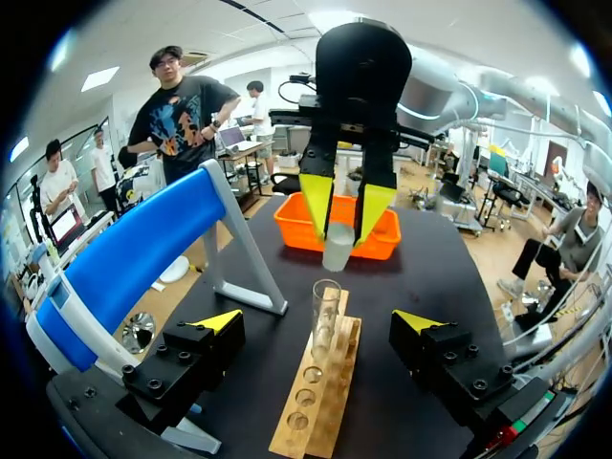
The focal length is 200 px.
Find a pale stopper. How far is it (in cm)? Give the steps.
Position in the image: (337, 248)
Edge pixels: (331, 270), (344, 223)
Size in pixels = √((344 - 331)² + (270 - 223)²) = 49 px
True size ≈ 3.1 cm
Depth = focal length · true size / size in pixels = 200 · 3.1 / 49 = 12.7 cm
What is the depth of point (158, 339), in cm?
27.5
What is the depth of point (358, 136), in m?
0.149
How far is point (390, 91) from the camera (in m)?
0.114
